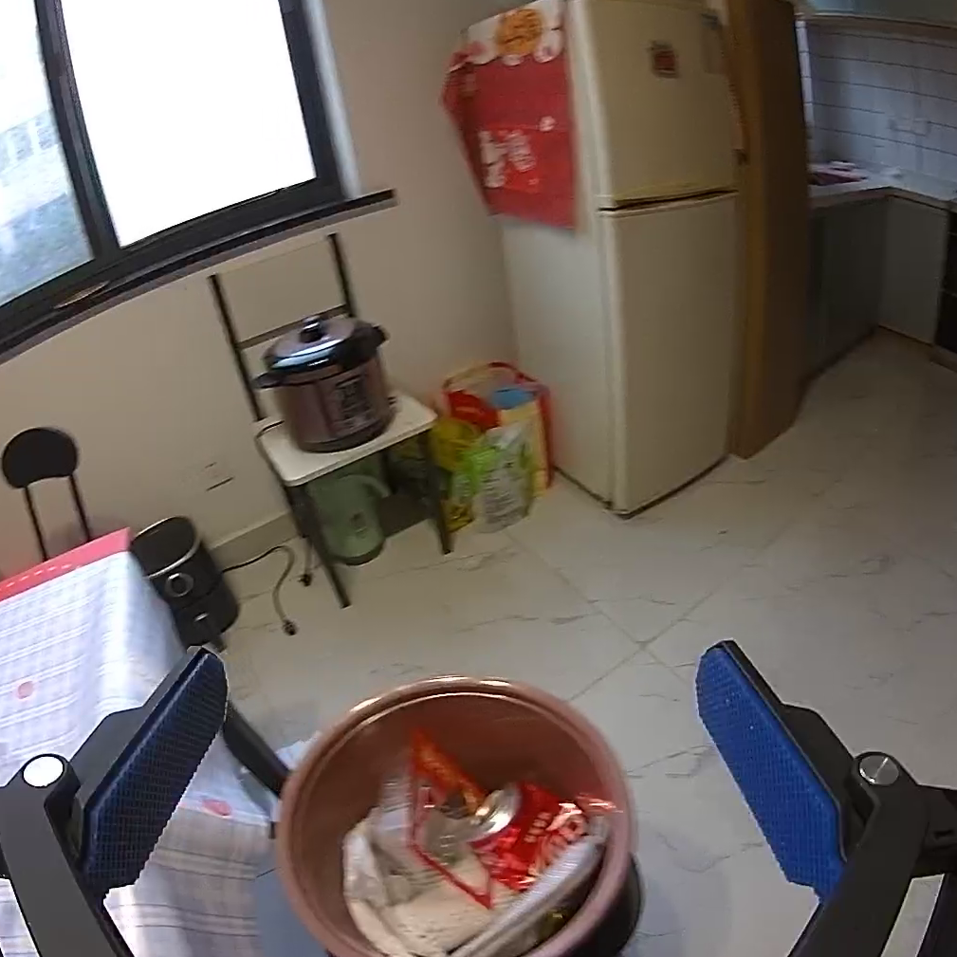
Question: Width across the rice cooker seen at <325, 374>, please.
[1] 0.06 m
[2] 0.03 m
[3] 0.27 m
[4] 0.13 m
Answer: 3

